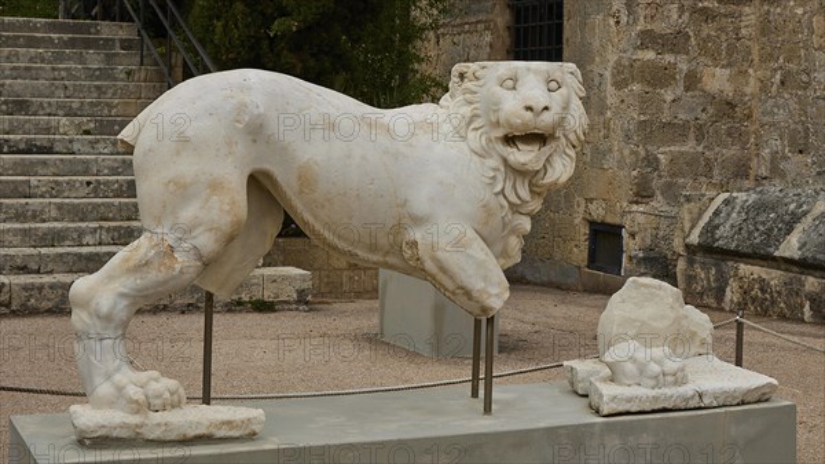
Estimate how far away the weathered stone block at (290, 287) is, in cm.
974.2
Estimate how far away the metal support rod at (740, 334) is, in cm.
587.9
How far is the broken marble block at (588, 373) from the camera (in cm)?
519.1
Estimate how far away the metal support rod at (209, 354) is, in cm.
470.7
